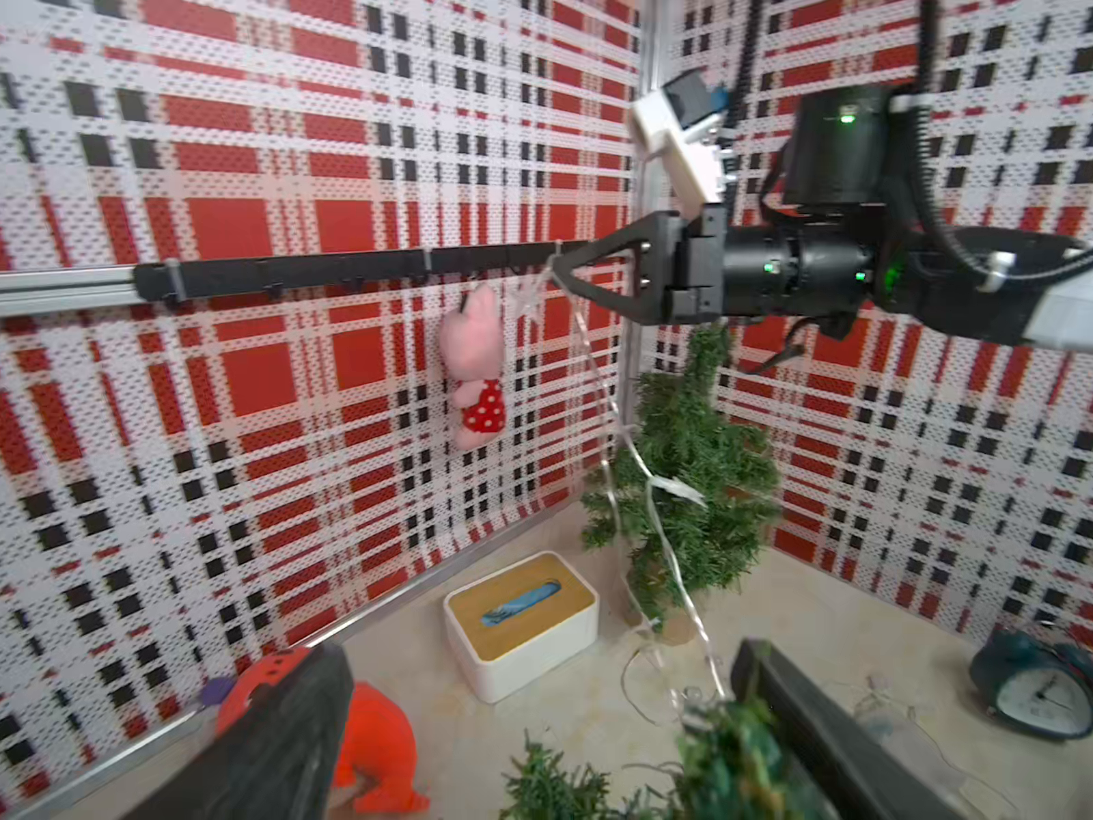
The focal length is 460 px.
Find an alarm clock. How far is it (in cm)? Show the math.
Pixel: (1038, 681)
Edges: (1024, 731), (1044, 643)
Span in the image = √((1044 - 1024)² + (731 - 643)²) = 90 px
True span ≈ 9.3 cm
Depth = focal length · true span / span in the image = 460 · 9.3 / 90 = 47.5 cm
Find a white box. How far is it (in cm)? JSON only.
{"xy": [514, 650], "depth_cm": 53.2}
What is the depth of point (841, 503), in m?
0.765
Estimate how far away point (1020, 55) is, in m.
0.515
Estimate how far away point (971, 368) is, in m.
0.608
